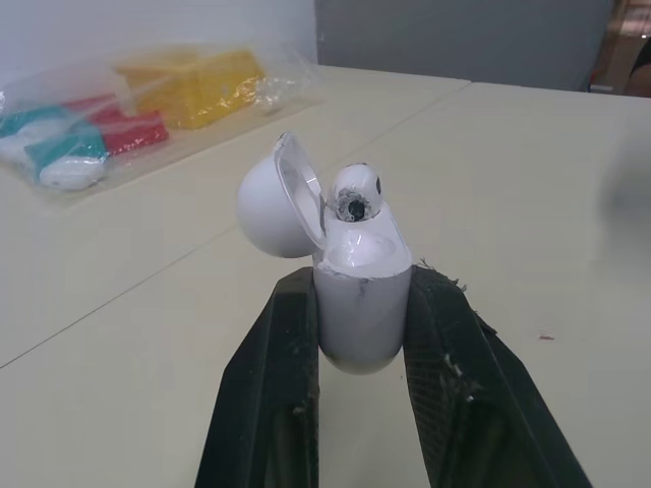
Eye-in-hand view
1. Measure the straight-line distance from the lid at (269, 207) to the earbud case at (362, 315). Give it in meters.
0.027 m
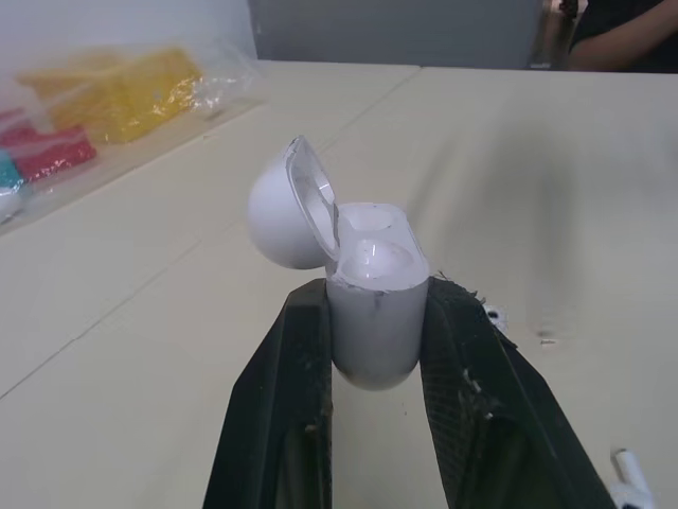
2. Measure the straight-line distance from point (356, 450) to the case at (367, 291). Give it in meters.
0.038 m
